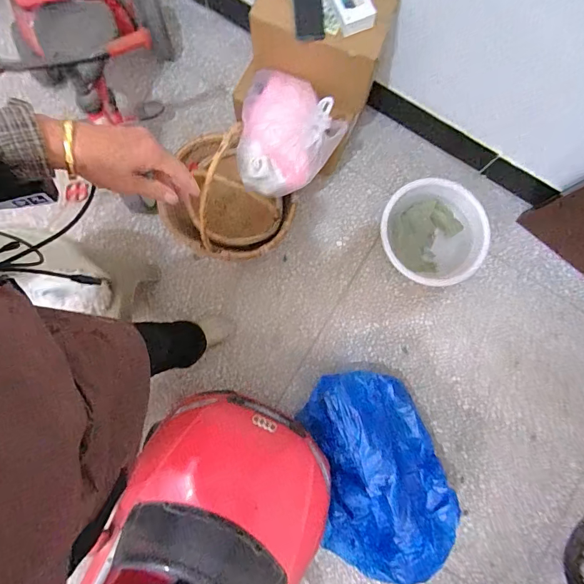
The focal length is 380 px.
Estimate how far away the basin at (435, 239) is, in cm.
128.0
